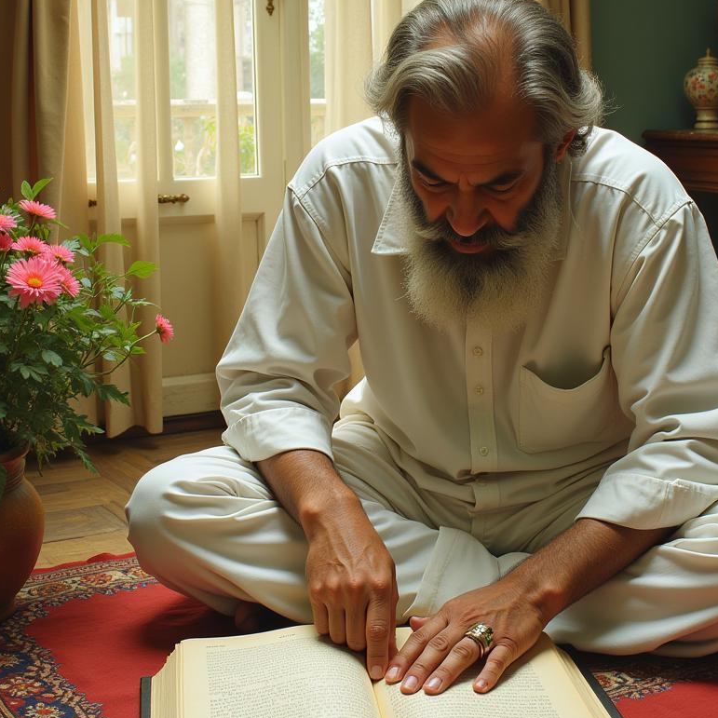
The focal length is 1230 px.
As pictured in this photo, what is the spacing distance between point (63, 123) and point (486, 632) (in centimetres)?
208

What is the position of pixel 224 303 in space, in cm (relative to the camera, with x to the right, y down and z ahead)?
(-39, -16, 358)

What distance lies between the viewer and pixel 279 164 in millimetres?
3644

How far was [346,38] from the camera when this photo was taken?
356cm

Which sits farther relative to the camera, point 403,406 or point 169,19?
point 169,19

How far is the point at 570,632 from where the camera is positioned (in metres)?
1.80

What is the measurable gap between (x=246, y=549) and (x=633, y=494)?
0.58 metres

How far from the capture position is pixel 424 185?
1.74 m

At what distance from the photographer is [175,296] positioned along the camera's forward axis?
360 centimetres

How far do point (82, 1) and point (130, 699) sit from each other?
2155mm

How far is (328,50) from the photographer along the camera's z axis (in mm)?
3615

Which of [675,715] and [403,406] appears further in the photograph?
[403,406]

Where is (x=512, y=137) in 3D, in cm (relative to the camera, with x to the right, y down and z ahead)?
(21, -31, 168)

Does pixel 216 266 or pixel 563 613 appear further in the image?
pixel 216 266

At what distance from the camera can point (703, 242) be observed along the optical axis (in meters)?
1.85

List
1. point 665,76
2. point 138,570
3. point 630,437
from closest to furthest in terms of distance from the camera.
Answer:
point 630,437 → point 138,570 → point 665,76

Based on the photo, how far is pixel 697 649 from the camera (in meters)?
1.77

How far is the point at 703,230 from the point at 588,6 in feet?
7.25

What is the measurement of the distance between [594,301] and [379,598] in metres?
0.61

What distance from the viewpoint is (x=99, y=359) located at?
3.32m

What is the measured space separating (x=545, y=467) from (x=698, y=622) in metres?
0.38

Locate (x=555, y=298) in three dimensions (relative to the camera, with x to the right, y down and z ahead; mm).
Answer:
(307, -95, 1906)

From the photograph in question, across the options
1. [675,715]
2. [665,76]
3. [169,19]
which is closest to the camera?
[675,715]
